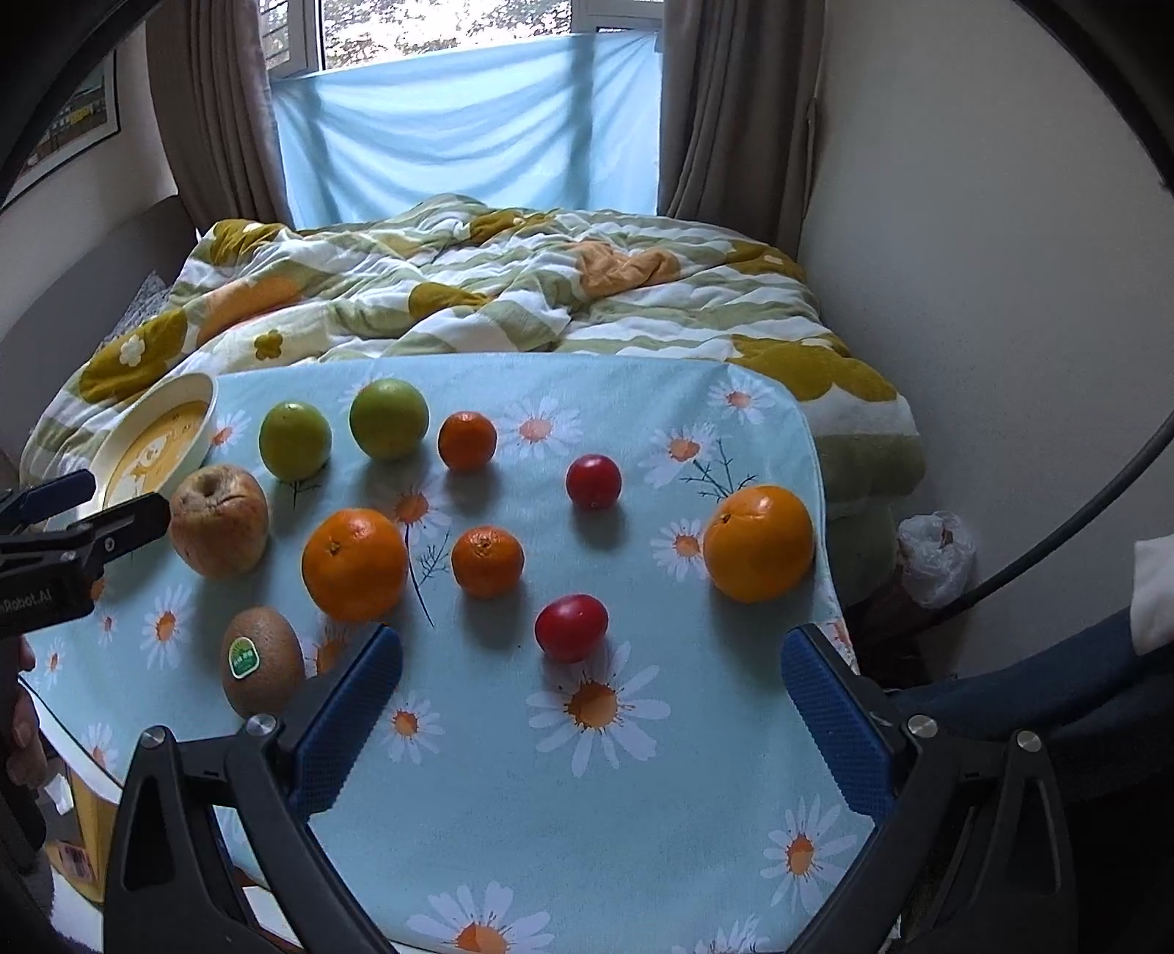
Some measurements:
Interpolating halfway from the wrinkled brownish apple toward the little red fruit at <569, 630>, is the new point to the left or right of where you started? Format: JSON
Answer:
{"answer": "right"}
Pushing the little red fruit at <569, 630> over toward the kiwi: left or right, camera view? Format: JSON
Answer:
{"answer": "left"}
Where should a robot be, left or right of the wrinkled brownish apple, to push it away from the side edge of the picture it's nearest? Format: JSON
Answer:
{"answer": "left"}
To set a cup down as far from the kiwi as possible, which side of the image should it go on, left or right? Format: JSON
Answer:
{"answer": "right"}
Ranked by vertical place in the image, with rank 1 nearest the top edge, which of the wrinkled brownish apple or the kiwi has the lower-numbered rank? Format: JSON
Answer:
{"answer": "the wrinkled brownish apple"}
